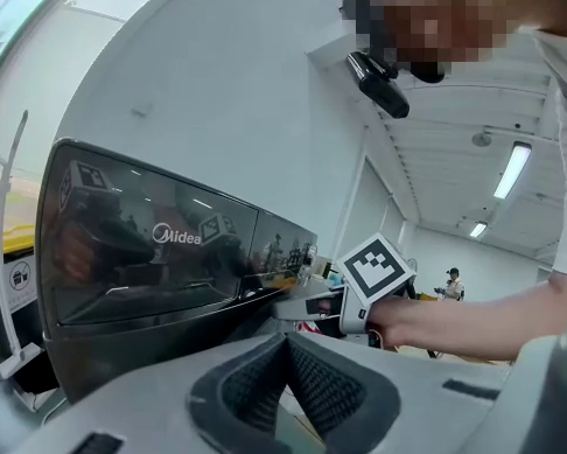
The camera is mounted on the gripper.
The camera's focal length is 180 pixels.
| depth order the spot at pixel (260, 98) vs the spot at pixel (260, 279) - farther | The spot at pixel (260, 98) |
| depth order the spot at pixel (442, 307) vs the spot at pixel (198, 106) - farther | The spot at pixel (198, 106) |
| depth order the spot at pixel (401, 156) vs the spot at pixel (417, 242) - farther | The spot at pixel (417, 242) |
| the spot at pixel (366, 120) depth from viewpoint | 192.6cm |
